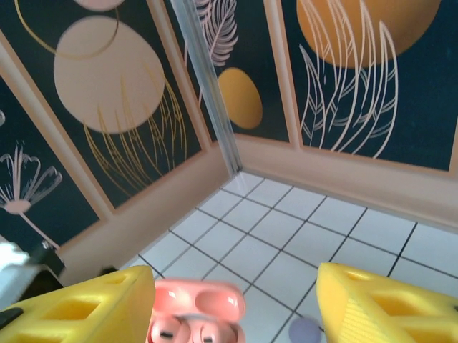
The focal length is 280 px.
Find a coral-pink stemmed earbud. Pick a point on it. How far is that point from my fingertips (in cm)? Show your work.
Where the fingertips would meet: at (235, 278), depth ≈ 9.3 cm
Coral-pink stemmed earbud: at (220, 329), depth ≈ 15.1 cm
Forward = object depth - fingertip depth = 15.1 - 9.3 = 5.8 cm
Right of the fingertips ≈ -0.7 cm
Down from the fingertips ≈ 4.9 cm
Distance = √(forward² + right² + down²) = √(5.8² + (-0.7)² + 4.9²) = 7.6 cm
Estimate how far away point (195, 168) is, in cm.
87.8
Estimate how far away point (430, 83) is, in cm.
45.4
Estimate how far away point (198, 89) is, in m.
0.821
